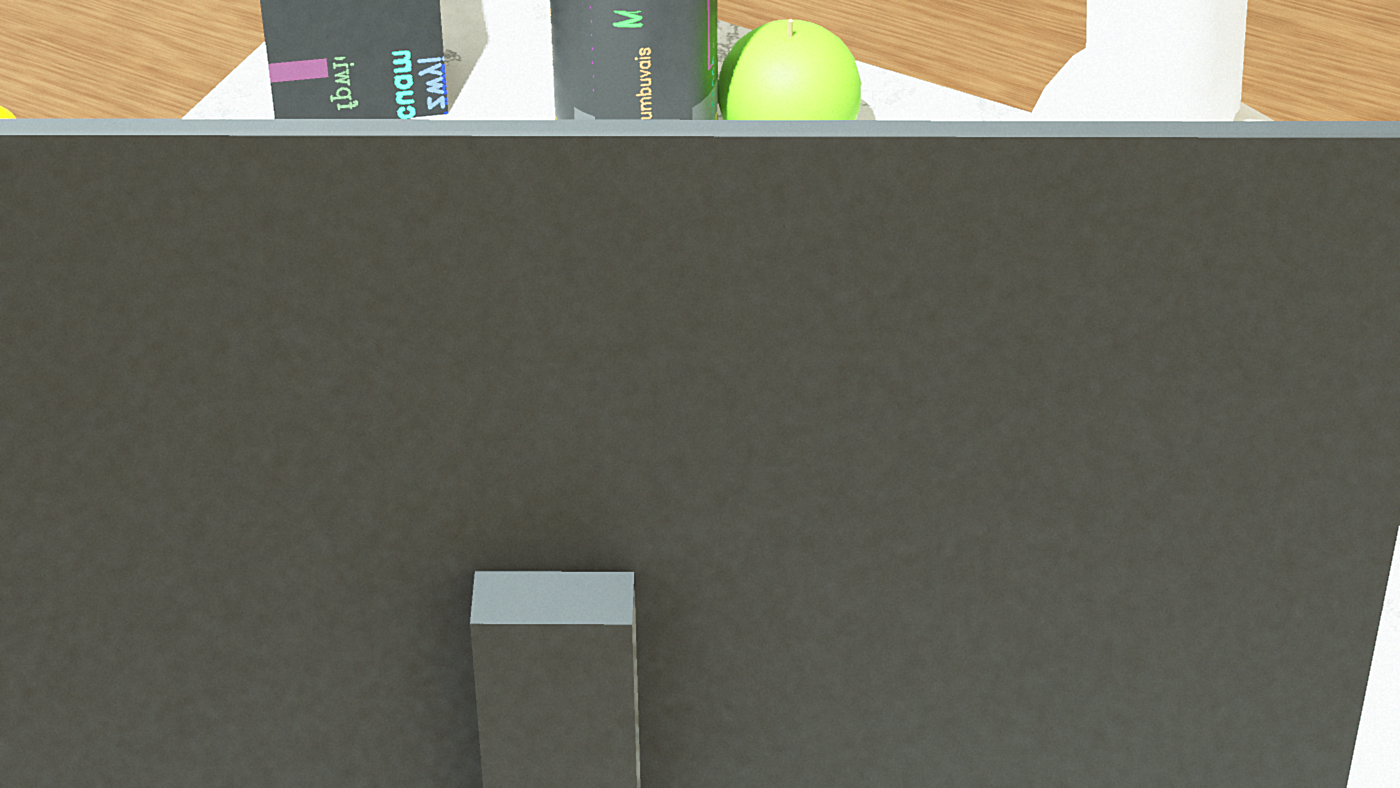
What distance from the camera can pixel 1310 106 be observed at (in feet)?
10.060

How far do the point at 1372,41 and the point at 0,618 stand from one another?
229.3cm

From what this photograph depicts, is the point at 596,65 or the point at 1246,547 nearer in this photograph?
the point at 1246,547

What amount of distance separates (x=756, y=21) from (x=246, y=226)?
223.8cm

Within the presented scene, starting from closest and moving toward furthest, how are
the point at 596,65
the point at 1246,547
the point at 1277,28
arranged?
the point at 1246,547
the point at 596,65
the point at 1277,28

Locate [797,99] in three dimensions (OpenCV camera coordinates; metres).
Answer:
(0.052, -0.156, 1.653)

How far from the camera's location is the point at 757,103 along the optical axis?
5.437 ft

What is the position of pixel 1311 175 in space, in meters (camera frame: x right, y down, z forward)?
(0.188, -0.067, 0.957)

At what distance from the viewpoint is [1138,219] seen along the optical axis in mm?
970

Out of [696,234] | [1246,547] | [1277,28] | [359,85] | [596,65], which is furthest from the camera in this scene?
[1277,28]

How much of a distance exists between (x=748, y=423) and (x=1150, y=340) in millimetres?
134

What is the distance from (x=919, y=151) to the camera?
0.953 meters

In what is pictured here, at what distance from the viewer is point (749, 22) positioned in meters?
3.179

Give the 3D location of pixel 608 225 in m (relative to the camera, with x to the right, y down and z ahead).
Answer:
(-0.029, -0.053, 0.974)

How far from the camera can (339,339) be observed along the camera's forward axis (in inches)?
39.64

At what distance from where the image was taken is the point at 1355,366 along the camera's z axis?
3.311ft

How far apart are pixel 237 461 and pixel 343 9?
2.223 feet

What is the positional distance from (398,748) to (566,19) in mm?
569

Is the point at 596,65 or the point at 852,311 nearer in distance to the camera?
the point at 852,311

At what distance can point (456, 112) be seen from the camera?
1739mm

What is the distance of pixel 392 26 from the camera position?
5.550 ft

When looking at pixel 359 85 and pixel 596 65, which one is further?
pixel 359 85

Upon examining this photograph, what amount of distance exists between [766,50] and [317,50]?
24.6 cm
